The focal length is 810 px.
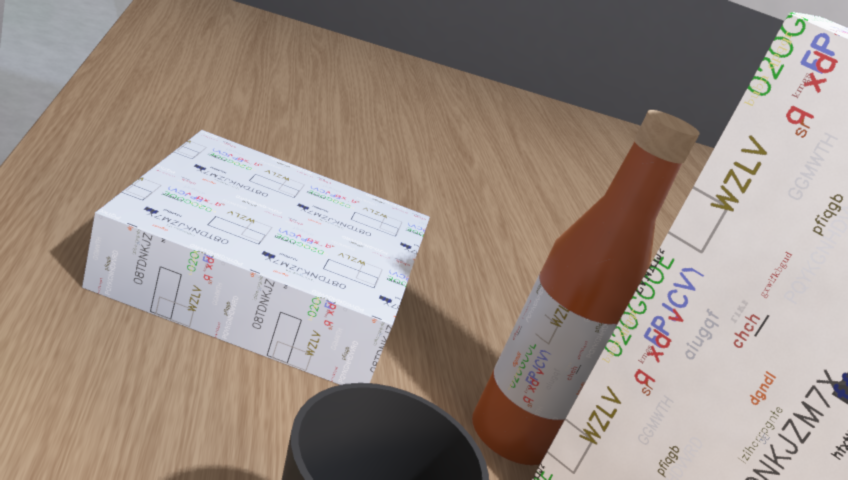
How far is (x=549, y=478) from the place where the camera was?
0.47 metres

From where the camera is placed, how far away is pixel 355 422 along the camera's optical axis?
354 millimetres

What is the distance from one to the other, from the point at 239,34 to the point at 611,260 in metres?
0.76

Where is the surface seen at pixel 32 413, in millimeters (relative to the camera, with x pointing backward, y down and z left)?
(-422, 90, 204)

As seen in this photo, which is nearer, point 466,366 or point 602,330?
point 602,330

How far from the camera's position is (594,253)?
0.46m

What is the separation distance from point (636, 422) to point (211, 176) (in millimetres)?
338

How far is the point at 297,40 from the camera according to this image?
3.709 ft

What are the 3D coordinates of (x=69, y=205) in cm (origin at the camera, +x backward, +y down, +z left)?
(-59.7, -2.5, 26.1)

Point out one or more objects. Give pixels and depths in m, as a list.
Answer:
- bottle [580, 298]: 0.462 m

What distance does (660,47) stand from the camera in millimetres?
1300

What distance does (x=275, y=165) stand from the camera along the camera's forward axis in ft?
2.08

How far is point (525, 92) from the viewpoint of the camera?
130.1cm

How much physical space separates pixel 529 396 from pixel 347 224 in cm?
18.6

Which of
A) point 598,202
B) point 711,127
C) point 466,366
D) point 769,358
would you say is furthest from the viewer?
point 711,127

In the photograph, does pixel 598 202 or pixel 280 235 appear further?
pixel 280 235

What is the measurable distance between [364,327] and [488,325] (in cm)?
17.2

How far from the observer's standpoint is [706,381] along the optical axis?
402 millimetres
